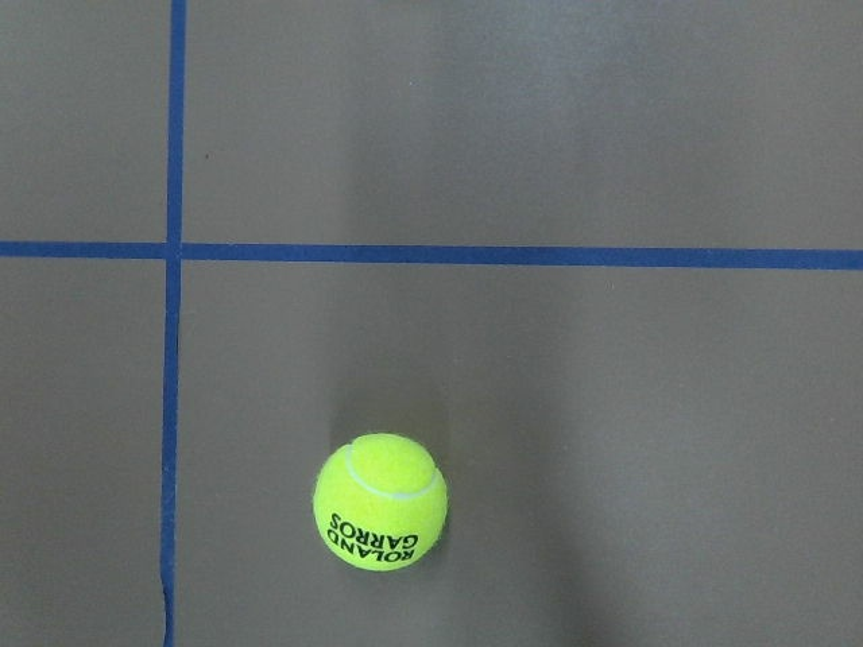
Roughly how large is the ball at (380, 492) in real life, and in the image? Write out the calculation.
Physical size: about 6.7 cm
Endpoints: (380, 433), (380, 570)
Size in the image = 570 - 433 = 137 px
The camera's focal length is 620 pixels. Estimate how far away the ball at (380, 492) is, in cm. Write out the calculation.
Depth = focal length * physical size / size in the image = 620 * 6.7 / 137 = 30.3 cm
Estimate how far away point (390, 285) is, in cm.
36.0
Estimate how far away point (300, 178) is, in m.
0.367
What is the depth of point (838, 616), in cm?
32.5
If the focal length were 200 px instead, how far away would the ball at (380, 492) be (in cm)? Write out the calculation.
Depth = focal length * physical size / size in the image = 200 * 6.7 / 137 = 9.8 cm
